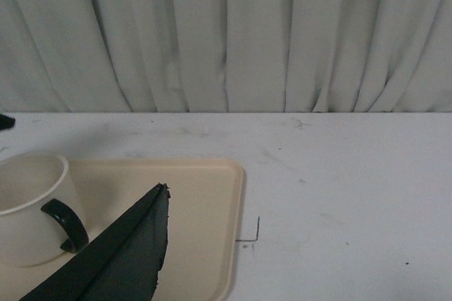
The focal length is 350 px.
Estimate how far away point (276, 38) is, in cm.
53.7
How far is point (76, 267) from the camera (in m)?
0.07
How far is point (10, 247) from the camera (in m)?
0.35
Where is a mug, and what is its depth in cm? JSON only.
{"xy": [35, 211], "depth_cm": 33.2}
